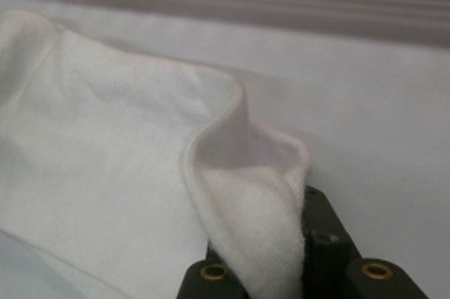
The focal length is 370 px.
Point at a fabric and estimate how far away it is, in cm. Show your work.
Pixel: (104, 154)
Edges: (77, 284), (199, 65)
Span in pixels = sqrt((199 - 77)^2 + (284 - 65)^2) = 251 px
Real span: about 7.7 cm
Depth = focal length * real span / span in pixels = 370 * 7.7 / 251 = 11.4 cm
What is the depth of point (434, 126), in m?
0.11
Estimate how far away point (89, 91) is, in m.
0.13
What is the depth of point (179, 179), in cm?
10.6
